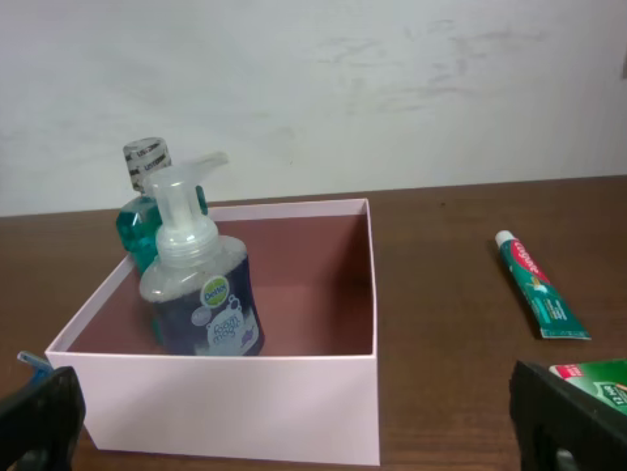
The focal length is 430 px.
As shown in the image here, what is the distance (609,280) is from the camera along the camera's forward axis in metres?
0.40

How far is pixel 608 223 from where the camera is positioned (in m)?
0.49

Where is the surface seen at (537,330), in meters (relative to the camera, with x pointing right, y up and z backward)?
(0.179, -0.076, -0.351)

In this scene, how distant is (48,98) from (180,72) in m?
0.21

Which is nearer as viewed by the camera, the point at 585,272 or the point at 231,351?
the point at 231,351

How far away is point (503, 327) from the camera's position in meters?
0.36

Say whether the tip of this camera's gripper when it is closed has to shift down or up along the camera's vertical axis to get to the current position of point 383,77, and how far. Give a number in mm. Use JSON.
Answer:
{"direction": "up", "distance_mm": 236}

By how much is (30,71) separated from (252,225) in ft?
1.46

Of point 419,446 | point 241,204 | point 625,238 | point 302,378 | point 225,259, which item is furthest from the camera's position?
point 241,204

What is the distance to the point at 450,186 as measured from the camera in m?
0.62

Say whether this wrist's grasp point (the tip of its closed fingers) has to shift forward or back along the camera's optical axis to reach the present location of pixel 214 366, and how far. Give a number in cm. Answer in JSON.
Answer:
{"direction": "forward", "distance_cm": 12.8}

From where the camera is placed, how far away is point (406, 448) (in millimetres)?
270

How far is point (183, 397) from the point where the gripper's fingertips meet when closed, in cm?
16.9

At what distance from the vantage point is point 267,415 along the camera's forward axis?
23.9cm

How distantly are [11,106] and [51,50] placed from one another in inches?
4.67

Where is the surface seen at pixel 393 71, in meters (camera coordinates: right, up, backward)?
(0.101, 0.208, -0.544)

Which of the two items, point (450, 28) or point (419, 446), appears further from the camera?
point (450, 28)

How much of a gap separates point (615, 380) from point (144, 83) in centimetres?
59.5

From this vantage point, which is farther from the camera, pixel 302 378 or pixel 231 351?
pixel 231 351

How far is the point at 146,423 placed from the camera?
25.7 centimetres

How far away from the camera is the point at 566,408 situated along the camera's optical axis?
0.08 m

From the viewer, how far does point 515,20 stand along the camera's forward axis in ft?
1.67

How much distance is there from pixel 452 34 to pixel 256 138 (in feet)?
0.92

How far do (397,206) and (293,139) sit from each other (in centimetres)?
17.2

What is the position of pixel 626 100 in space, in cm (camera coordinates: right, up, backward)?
(38.6, 16.7, -54.6)

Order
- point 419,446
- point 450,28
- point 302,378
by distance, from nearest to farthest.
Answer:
point 302,378 → point 419,446 → point 450,28

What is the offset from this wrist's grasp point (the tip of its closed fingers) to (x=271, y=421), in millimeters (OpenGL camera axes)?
(-18, -72, -147)
